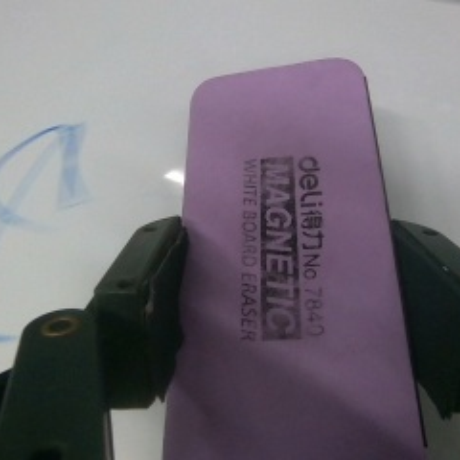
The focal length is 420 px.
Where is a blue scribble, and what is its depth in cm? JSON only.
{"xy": [71, 192], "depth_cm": 15.4}
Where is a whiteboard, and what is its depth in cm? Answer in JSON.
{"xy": [14, 100], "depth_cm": 18.3}
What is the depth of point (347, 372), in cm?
7.5
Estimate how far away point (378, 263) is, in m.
0.081
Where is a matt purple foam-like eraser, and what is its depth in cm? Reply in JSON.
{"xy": [292, 388], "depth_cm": 7.6}
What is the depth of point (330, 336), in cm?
7.8
